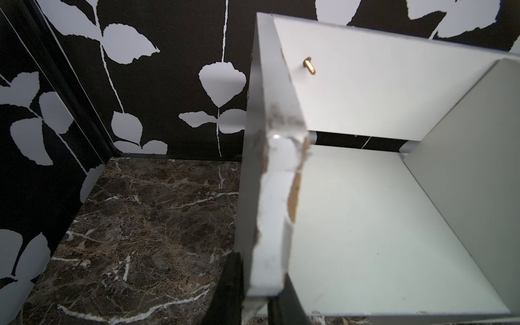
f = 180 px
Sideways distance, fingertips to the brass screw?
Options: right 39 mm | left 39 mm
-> right 39 mm
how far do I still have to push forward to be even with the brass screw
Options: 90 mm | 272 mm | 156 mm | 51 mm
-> 90 mm
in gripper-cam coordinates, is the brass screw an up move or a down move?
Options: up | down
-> up
